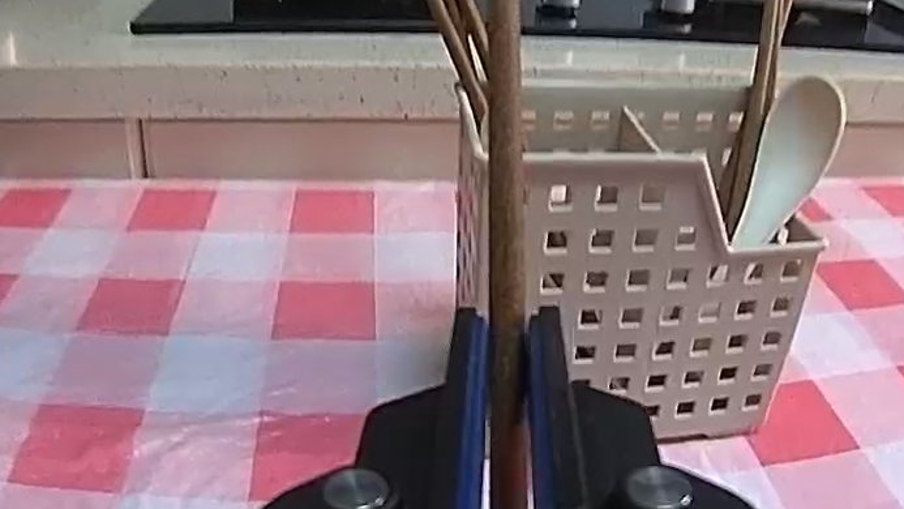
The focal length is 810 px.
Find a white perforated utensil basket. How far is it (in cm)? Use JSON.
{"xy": [681, 324], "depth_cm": 31.8}
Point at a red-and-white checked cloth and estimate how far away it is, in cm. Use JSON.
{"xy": [131, 359], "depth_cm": 37.0}
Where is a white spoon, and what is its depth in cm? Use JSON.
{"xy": [805, 129], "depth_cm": 33.9}
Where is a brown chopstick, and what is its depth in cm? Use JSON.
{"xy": [457, 41], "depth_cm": 33.3}
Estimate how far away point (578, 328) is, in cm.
31.1
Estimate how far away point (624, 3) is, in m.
0.726
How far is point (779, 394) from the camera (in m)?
0.385
